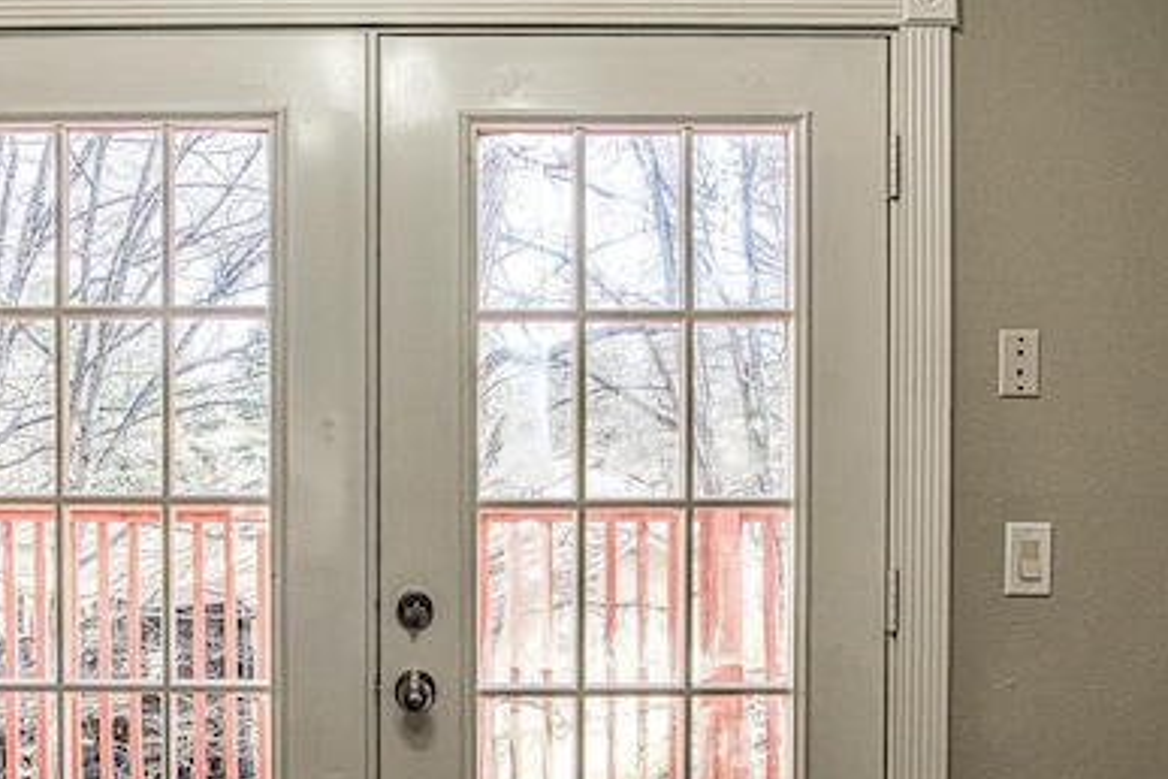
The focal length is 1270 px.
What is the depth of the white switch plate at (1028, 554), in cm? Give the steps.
Endpoints: (1028, 521), (1028, 597)
Actual size ~ 12.6 cm
Size in pixels = 597 - 521 = 76 px
Depth = focal length * actual size / size in pixels = 1270 * 12.6 / 76 = 210.6 cm
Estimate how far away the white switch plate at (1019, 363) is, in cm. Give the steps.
Endpoints: (1019, 329), (1019, 398)
Actual size ~ 11.5 cm
Size in pixels = 398 - 329 = 69 px
Depth = focal length * actual size / size in pixels = 1270 * 11.5 / 69 = 211.7 cm
